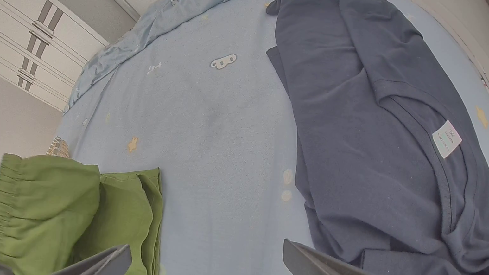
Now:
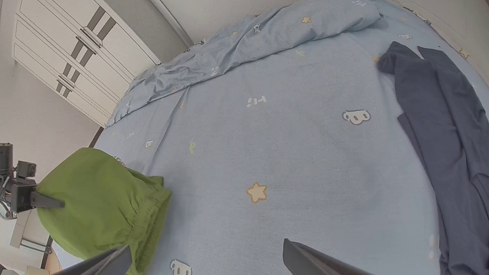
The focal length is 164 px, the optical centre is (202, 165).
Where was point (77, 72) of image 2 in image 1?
[35, 65]
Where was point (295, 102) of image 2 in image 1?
[179, 62]
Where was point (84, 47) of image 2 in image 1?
[37, 39]
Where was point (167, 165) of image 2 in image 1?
[91, 137]
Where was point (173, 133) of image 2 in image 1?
[100, 109]
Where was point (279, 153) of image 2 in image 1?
[153, 108]
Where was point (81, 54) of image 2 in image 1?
[36, 46]
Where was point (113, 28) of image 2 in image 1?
[61, 17]
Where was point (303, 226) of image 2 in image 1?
[153, 166]
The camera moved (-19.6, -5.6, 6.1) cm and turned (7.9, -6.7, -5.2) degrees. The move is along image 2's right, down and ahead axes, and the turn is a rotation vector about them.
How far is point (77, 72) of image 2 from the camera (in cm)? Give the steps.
Match in image 1: (35, 65)
Lens distortion: too large to triangulate
Estimated depth ≈ 132.5 cm
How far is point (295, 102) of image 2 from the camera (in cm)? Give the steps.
Match in image 1: (179, 62)
Lens distortion: too large to triangulate
Estimated depth ≈ 31.6 cm
